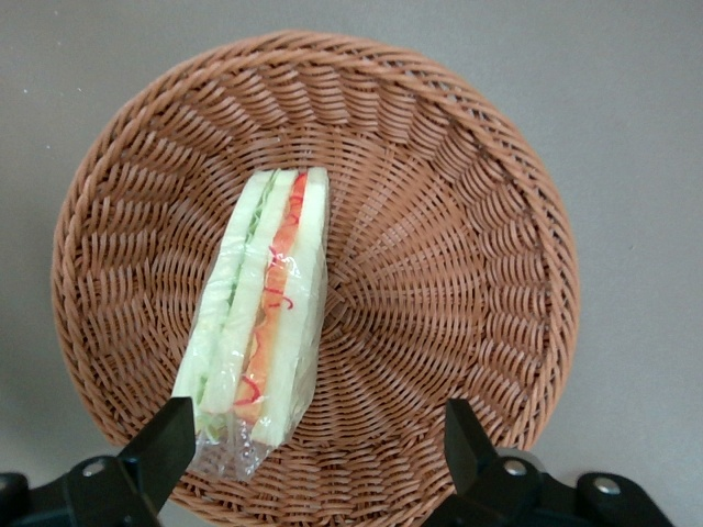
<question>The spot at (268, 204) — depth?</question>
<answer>I'd say 22.7 cm.</answer>
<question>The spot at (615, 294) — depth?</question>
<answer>I'd say 27.9 cm.</answer>
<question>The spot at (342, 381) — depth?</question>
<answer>I'd say 28.5 cm.</answer>
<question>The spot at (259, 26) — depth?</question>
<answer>I'd say 26.1 cm.</answer>
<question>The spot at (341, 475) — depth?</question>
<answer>I'd say 28.2 cm.</answer>
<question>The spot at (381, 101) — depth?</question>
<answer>I'd say 22.7 cm.</answer>
